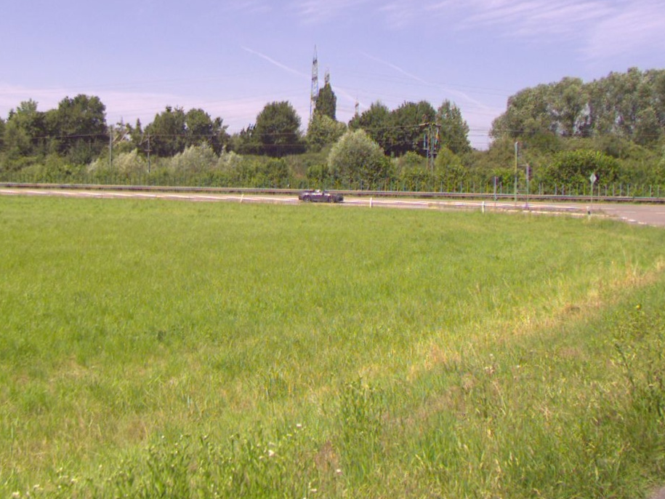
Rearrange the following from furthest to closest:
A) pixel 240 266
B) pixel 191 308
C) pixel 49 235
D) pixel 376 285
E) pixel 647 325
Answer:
1. pixel 49 235
2. pixel 240 266
3. pixel 376 285
4. pixel 191 308
5. pixel 647 325

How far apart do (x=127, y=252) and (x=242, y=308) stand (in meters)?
10.1

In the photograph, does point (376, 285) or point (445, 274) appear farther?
point (445, 274)

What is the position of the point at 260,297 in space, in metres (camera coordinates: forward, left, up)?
(14.62, 1.46, -0.93)

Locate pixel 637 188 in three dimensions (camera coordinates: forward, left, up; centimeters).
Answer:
(7997, -3063, 618)

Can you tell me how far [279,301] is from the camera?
1412cm

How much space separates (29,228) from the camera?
2915cm

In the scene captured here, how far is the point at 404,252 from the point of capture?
78.1 feet

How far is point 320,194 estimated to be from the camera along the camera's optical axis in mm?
71774

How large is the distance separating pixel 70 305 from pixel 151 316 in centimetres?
165

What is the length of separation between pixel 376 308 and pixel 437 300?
1.66m

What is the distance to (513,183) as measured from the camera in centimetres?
8229

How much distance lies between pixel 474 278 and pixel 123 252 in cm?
1058

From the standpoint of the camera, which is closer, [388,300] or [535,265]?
[388,300]

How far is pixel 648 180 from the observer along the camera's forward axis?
7999 centimetres

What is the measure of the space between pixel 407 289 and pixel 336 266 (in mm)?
3544

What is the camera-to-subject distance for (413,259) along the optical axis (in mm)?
23543

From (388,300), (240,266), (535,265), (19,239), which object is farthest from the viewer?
(19,239)

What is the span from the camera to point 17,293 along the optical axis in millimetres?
14188

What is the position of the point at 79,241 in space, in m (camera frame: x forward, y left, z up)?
(25.41, 9.23, 0.23)

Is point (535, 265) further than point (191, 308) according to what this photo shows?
Yes

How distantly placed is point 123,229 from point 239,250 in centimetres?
935

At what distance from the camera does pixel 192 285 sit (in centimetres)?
1621
